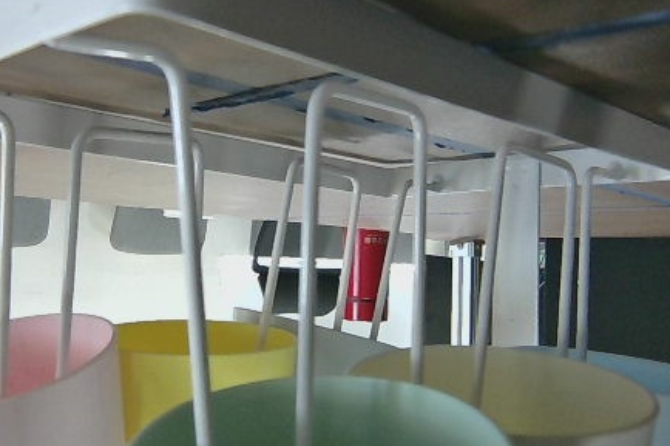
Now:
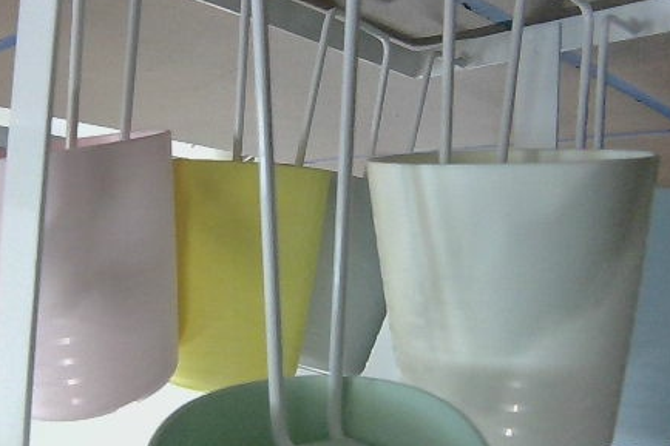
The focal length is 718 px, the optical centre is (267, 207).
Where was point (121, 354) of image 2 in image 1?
out of view
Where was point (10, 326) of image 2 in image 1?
out of view
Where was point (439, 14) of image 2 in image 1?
[411, 149]
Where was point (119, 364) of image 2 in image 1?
out of view
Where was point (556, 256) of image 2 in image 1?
out of view
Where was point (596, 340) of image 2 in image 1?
out of view
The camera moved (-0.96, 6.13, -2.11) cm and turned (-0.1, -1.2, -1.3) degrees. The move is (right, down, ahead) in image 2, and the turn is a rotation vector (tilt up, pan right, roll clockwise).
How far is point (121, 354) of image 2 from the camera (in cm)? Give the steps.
Same point in image 1: out of view, so can't triangulate
Depth by eye ≈ 21.5 cm
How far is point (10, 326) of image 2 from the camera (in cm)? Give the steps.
Same point in image 1: out of view, so can't triangulate
Depth by eye ≈ 15.7 cm
